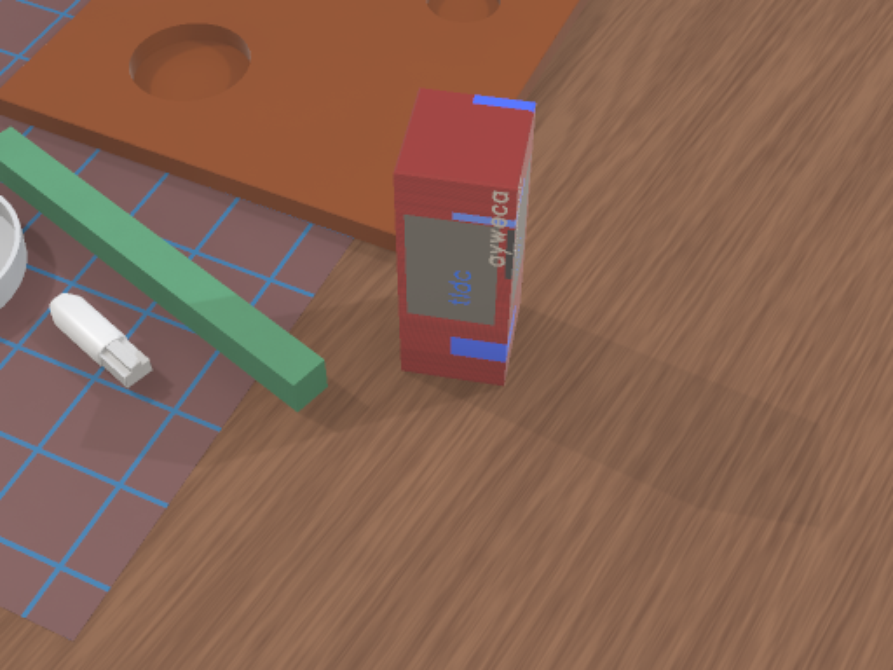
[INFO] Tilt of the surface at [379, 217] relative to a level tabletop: 1°
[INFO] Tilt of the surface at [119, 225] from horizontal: 0°
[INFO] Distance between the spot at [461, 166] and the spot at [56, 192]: 7.8 inches
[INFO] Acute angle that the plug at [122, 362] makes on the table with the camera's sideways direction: 44°
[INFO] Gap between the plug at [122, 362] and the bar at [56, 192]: 0.8 inches
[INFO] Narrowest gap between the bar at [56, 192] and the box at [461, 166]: 1.1 inches
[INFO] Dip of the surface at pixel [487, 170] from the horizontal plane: 0°
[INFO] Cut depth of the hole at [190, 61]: 0.4 inches
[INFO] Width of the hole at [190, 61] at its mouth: 2.1 inches
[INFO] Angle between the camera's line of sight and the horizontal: 51°
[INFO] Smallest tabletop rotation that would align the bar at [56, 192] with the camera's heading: 49°
